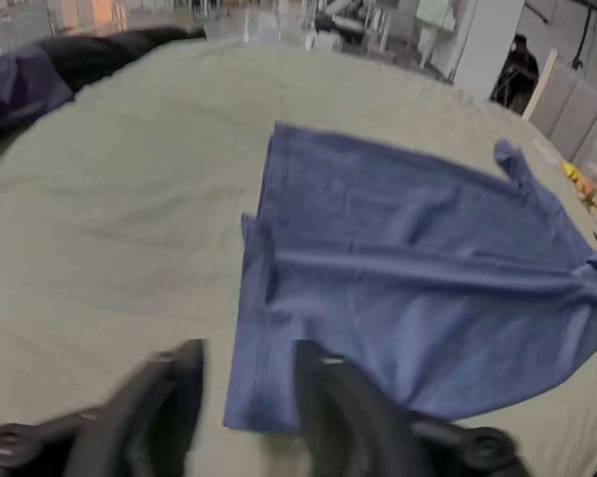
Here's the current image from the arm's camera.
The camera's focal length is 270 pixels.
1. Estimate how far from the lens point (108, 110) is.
Approximately 33.0 cm.
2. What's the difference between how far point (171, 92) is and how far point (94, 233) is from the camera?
Approximately 19.3 cm.
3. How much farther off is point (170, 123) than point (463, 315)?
Approximately 10.5 cm.
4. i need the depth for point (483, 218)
Approximately 31.9 cm.
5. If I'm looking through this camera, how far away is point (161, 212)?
Approximately 22.5 cm.
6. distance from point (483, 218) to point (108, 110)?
Approximately 59.1 cm.
